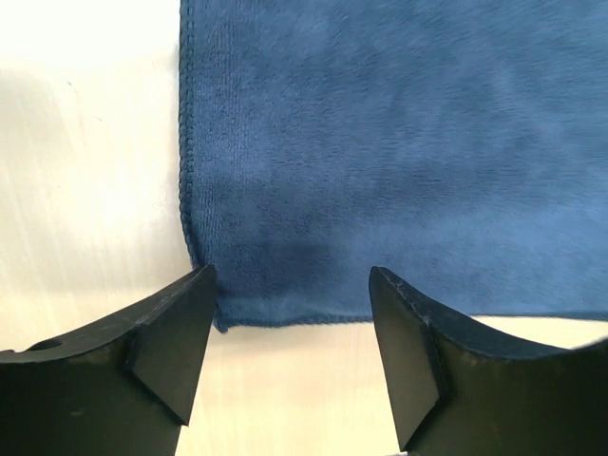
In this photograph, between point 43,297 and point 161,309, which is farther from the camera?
point 43,297

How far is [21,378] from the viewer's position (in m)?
0.050

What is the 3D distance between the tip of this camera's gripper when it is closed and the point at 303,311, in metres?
0.041

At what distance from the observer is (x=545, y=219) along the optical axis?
0.183 metres

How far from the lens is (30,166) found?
146 mm

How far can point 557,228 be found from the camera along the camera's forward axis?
0.186 m

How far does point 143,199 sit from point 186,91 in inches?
1.90

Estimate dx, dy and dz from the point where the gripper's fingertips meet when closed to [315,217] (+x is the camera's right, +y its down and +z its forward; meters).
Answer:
(0.010, -0.023, 0.016)

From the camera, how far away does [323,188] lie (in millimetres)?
161

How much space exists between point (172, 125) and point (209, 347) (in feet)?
0.366

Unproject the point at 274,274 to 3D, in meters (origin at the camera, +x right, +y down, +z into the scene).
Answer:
(-0.015, 0.019, 0.174)

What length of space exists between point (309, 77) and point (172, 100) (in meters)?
0.054

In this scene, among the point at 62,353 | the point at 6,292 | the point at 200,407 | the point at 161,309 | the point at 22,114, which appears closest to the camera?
the point at 62,353

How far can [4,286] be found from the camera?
0.163 m

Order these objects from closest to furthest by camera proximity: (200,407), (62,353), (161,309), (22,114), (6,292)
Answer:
(62,353), (161,309), (22,114), (6,292), (200,407)

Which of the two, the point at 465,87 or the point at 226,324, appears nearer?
the point at 465,87

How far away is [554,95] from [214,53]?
0.143 meters

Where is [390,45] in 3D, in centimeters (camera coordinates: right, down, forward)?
(3.2, -7.3, 14.2)

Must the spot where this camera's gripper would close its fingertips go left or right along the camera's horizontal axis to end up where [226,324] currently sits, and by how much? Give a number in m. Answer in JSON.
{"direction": "left", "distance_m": 0.034}

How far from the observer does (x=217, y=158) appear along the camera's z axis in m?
0.154

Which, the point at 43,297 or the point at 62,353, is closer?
the point at 62,353

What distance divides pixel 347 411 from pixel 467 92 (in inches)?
7.41

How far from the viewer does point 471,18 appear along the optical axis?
0.467 ft

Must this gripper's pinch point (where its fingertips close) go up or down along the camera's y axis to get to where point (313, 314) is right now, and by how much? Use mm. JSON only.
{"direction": "down", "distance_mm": 24}

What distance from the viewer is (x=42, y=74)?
0.440ft

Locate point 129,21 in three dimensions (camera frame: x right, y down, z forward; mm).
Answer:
(-63, -76, 131)

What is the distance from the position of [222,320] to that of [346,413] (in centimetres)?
10.5
